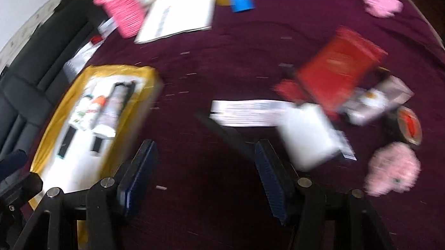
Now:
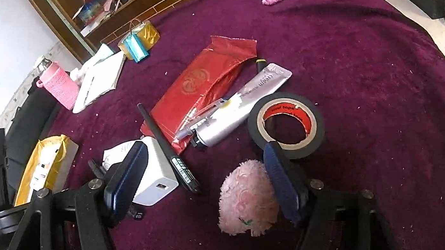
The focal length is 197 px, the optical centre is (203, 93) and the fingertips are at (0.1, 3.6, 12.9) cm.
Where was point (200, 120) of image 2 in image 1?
[352, 101]
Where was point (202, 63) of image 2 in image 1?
[343, 50]
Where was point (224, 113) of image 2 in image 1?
[375, 104]
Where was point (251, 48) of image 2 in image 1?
[378, 55]
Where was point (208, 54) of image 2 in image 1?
[346, 43]
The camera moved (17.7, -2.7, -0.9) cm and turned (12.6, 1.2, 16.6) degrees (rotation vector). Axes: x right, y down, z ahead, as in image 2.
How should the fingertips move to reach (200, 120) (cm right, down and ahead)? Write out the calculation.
Same point in image 1: (352, 101)
Lens distortion: too large to triangulate
Estimated depth ≈ 19.3 cm
Right of the camera = (x − centre x) × depth / focal length = (200 − 203) × 19.3 / 197 = -0.3 cm
Down from the camera = (y − centre y) × depth / focal length = (120 − 93) × 19.3 / 197 = 2.6 cm
From the fingertips = (right, down, depth) − fingertips = (-0.3, 2.6, 19.3) − (0.1, 3.6, 12.9) = (-0.4, -1.0, 6.4) cm
Between the fingers? no
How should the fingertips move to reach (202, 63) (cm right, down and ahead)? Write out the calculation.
Same point in image 1: (343, 50)
Lens distortion: too large to triangulate
Estimated depth ≈ 25.0 cm
Right of the camera = (x − centre x) × depth / focal length = (202 − 203) × 25.0 / 197 = -0.1 cm
Down from the camera = (y − centre y) × depth / focal length = (63 − 93) × 25.0 / 197 = -3.8 cm
From the fingertips = (right, down, depth) − fingertips = (-0.1, -3.8, 25.0) − (0.1, 3.6, 12.9) = (-0.2, -7.4, 12.1) cm
Between the fingers? no
